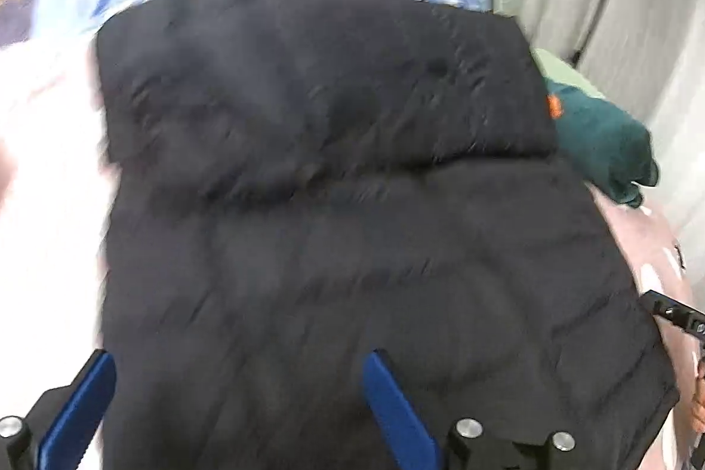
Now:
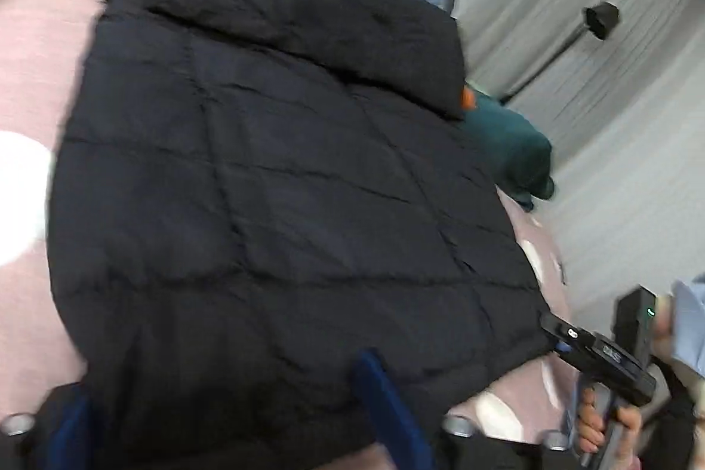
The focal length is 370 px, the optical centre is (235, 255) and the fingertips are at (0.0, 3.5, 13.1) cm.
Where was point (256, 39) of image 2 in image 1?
[295, 184]
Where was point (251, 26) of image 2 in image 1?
[282, 172]
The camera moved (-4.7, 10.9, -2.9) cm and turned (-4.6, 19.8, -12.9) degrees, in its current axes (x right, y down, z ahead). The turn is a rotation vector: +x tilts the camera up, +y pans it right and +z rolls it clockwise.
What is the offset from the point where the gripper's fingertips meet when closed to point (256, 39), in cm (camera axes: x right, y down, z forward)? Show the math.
In image 1: (295, 184)
Lens distortion: too large to triangulate
Depth ≈ 26.8 cm
Right of the camera ≈ 1.7 cm
Down from the camera ≈ -17.8 cm
Offset = (right, down, depth) − fingertips = (1.7, -17.8, 26.8) − (0.0, 3.5, 13.1) = (1.7, -21.3, 13.7) cm
Between the fingers? no
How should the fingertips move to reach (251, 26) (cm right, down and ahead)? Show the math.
In image 1: (282, 172)
Lens distortion: too large to triangulate
Depth ≈ 27.0 cm
Right of the camera ≈ 1.3 cm
Down from the camera ≈ -19.3 cm
Offset = (right, down, depth) − fingertips = (1.3, -19.3, 27.0) − (0.0, 3.5, 13.1) = (1.3, -22.8, 13.9) cm
Between the fingers? no
